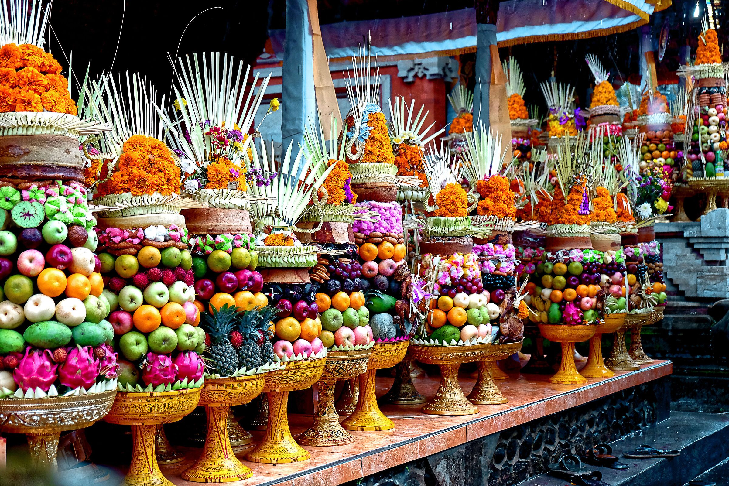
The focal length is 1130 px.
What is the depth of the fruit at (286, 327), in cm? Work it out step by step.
Endpoints: (275, 329), (301, 329)
Physical span: about 8.1 cm
Span in pixels = 301 - 275 = 26 px
Distance = focal length * physical span / span in pixels = 1130 * 8.1 / 26 = 352.0 cm
